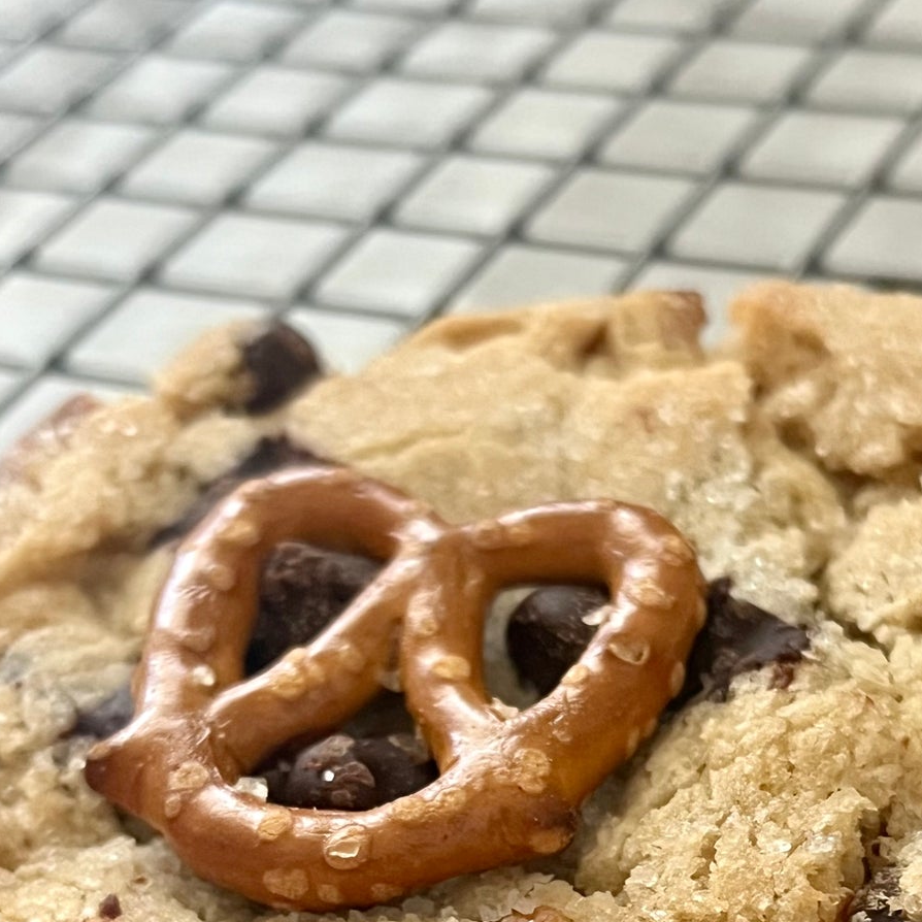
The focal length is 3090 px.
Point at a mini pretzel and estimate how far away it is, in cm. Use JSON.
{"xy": [437, 681], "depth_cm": 19.1}
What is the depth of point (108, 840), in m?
0.197
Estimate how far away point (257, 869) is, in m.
0.186
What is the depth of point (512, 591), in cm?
20.2
